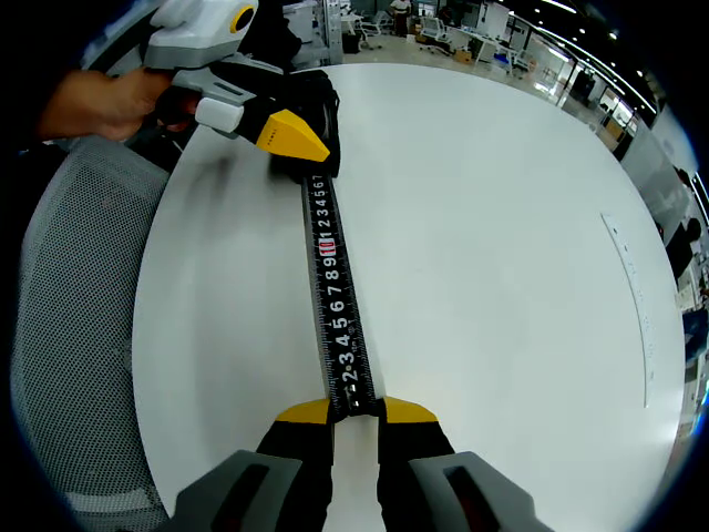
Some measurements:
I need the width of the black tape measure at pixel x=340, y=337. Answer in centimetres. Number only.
2.3
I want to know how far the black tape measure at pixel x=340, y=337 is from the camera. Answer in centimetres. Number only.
11.5
